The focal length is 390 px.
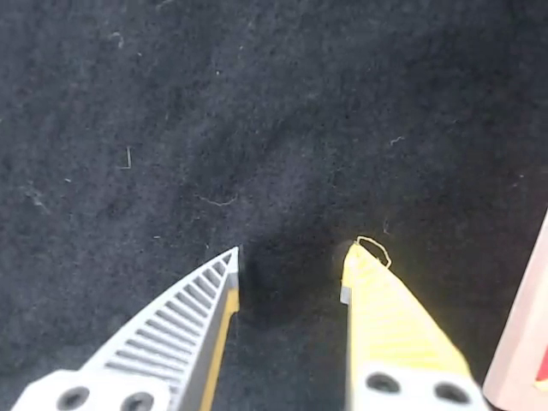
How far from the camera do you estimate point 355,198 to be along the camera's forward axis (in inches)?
4.90

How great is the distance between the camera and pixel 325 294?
127 millimetres

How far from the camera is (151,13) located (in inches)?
4.68

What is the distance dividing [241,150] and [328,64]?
1.48 inches

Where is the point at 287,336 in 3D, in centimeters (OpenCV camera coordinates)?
(0.7, 4.5, 12.9)

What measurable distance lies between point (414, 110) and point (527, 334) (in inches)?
3.11

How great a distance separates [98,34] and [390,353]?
0.391 feet

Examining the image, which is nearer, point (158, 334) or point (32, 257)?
point (158, 334)

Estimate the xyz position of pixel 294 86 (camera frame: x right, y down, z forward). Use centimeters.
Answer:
(0.9, -3.5, 12.1)

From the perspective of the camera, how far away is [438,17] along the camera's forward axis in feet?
0.392

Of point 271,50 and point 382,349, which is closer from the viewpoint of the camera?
point 382,349

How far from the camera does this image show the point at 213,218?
0.125 metres

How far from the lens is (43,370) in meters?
0.130

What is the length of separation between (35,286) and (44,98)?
6.0cm

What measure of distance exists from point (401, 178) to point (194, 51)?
0.248 feet

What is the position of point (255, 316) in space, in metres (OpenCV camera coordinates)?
(-0.003, 0.038, 0.128)

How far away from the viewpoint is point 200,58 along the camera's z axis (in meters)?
0.120

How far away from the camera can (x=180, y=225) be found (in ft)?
0.409

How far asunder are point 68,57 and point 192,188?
5.4cm

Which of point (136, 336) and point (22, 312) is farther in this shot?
point (22, 312)

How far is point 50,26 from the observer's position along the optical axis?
0.389 ft
